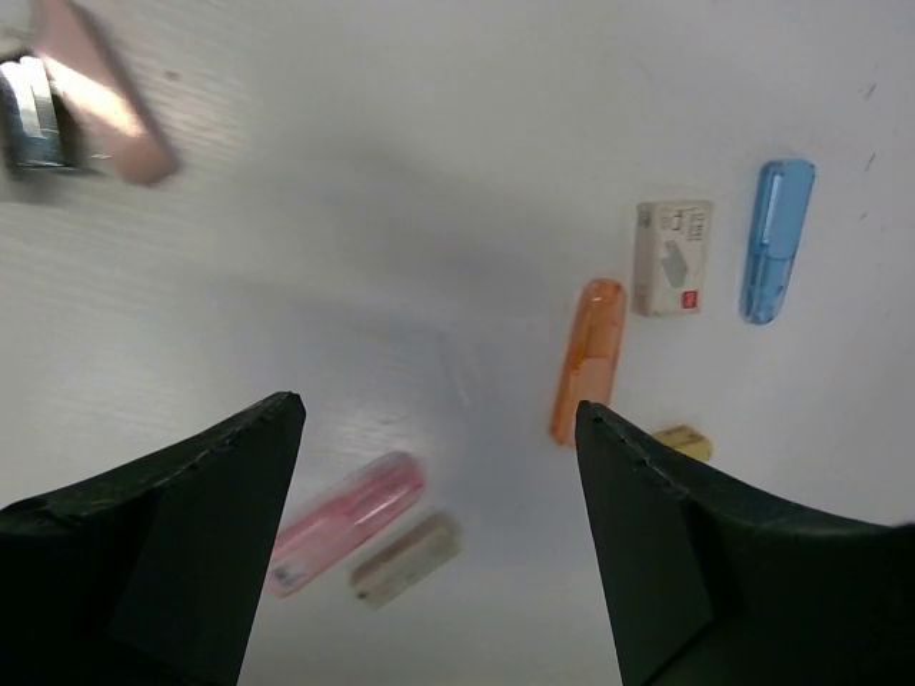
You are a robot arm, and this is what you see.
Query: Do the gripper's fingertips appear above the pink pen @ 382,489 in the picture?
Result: Yes.
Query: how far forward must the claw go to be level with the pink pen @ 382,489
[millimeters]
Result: The remaining forward travel before the fingers are even with the pink pen @ 382,489 is 33 mm.
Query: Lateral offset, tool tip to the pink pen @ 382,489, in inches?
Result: Measured sideways from the fingers, the position of the pink pen @ 382,489 is 1.2 in to the left.
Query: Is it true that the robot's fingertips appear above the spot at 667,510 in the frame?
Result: Yes.
